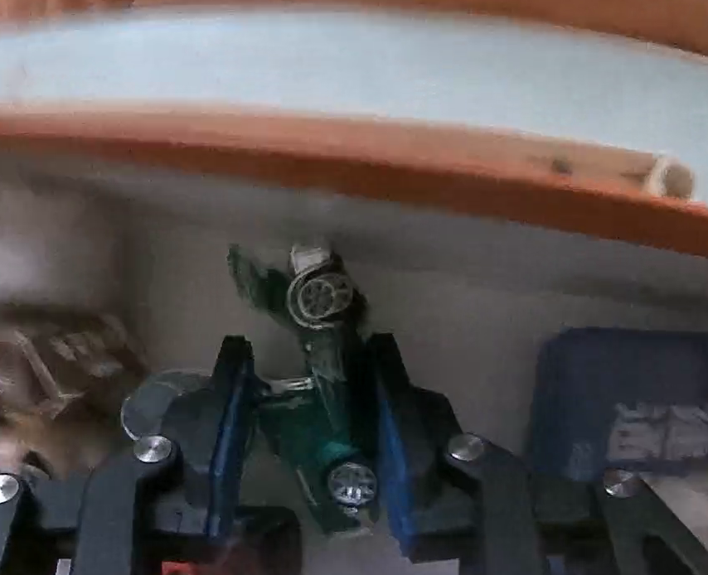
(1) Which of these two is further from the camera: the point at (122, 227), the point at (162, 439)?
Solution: The point at (122, 227).
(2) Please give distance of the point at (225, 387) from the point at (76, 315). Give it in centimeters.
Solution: Around 6.1 cm.
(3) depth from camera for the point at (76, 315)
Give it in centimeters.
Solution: Around 12.8 cm.
